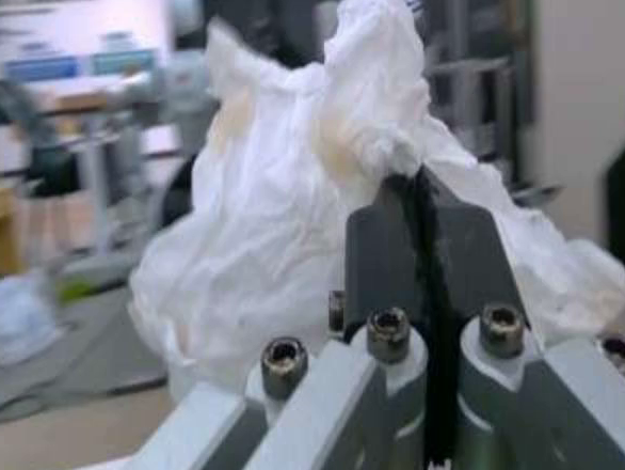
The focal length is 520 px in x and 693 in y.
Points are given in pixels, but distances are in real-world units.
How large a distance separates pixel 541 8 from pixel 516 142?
0.541 metres

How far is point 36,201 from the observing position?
9.745ft

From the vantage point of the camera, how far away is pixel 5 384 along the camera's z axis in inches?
71.02

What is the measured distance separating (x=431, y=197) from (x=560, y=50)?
1.793 m

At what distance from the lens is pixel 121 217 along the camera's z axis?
2650mm

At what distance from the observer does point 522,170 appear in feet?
7.129

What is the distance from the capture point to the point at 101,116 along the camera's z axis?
2.495 m

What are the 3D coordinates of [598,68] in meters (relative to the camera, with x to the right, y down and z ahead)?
(0.868, -0.377, 1.483)

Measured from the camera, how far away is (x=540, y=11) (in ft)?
5.743

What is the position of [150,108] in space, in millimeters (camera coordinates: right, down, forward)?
(-684, -410, 2286)

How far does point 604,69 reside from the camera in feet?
4.787

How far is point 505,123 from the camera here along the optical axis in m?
2.226

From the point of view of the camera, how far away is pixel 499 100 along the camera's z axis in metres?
2.245

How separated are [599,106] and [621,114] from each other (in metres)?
0.098

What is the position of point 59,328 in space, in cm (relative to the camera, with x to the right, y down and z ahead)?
(-98.4, 26.9, 216.1)
